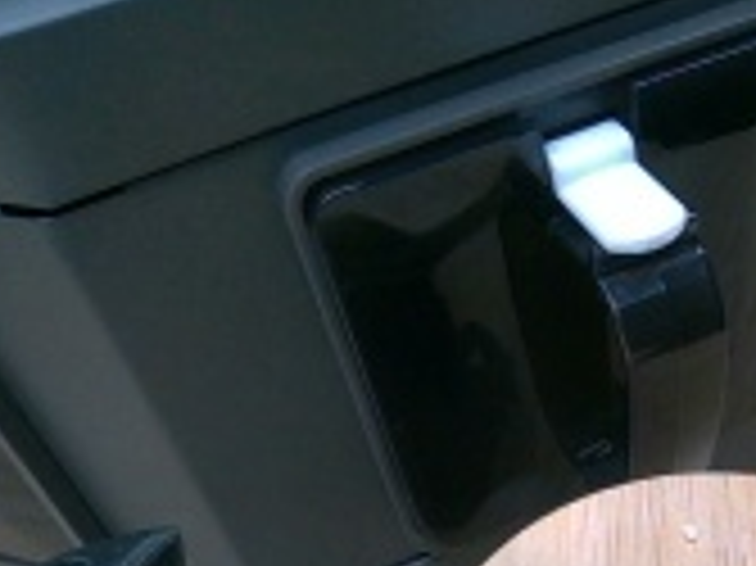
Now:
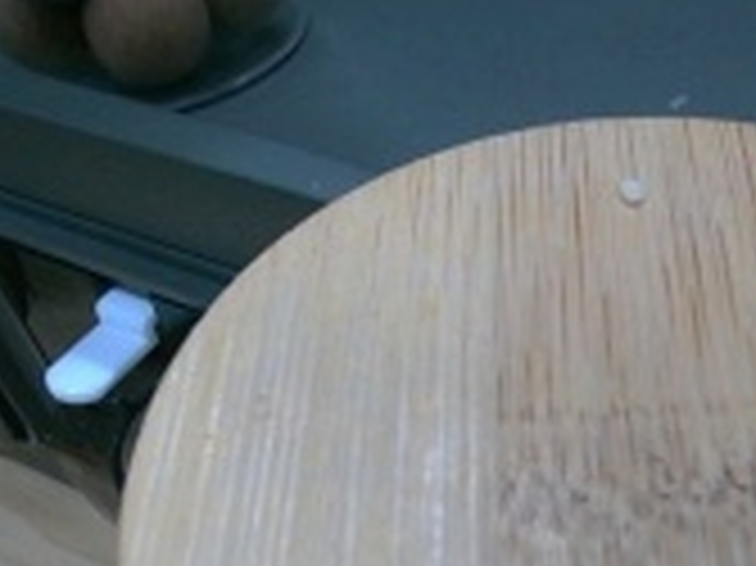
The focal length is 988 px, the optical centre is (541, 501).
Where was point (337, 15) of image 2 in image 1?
out of view
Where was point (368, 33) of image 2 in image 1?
out of view
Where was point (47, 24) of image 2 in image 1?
out of view
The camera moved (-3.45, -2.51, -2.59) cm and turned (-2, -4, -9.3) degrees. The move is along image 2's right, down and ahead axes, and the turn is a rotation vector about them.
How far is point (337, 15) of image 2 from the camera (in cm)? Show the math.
Match in image 1: out of view, so can't triangulate
Estimated depth ~ 20.9 cm
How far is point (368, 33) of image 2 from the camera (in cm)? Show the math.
Match in image 1: out of view, so can't triangulate
Estimated depth ~ 20.3 cm
